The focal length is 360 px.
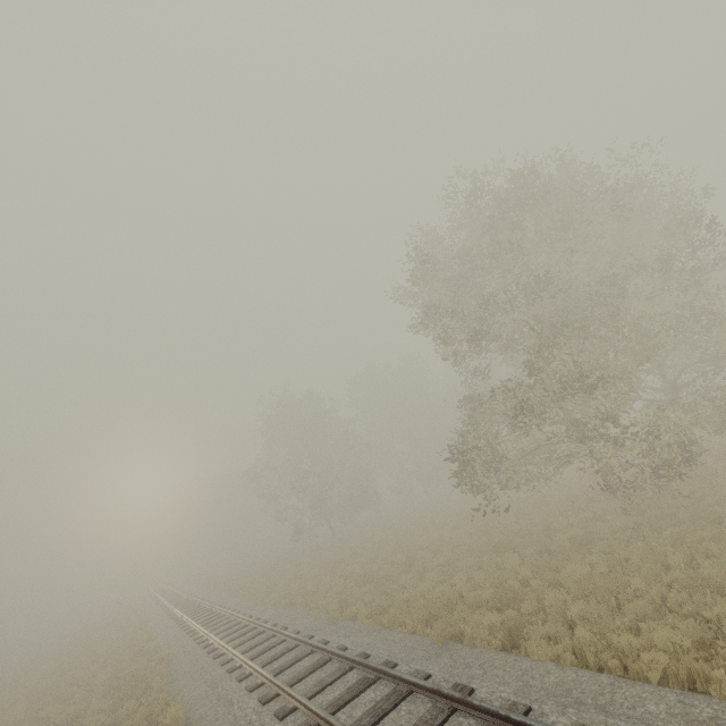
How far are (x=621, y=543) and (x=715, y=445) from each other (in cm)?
1216

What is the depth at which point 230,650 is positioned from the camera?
1305cm

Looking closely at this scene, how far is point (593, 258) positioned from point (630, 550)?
13523mm

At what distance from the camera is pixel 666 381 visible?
747 inches

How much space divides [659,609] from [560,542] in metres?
5.45

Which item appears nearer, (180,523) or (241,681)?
(241,681)

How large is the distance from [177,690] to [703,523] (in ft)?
58.8

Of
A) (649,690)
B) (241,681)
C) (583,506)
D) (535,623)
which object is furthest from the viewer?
(583,506)

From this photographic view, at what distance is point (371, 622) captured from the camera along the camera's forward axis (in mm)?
11680

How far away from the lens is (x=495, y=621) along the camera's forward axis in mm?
9359

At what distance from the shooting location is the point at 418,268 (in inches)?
639

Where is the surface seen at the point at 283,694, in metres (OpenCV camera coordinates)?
(-1.95, 8.11, 8.87)

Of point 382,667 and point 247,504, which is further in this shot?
point 247,504

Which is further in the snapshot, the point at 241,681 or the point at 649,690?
the point at 241,681

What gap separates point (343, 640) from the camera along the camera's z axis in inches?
437

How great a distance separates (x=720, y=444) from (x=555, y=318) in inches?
454

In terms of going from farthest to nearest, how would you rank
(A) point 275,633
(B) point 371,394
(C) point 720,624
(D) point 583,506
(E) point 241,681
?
(B) point 371,394 > (D) point 583,506 > (A) point 275,633 > (E) point 241,681 > (C) point 720,624

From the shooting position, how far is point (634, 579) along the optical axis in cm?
874

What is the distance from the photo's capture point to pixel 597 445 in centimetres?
1386

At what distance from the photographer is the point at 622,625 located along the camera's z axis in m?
7.67
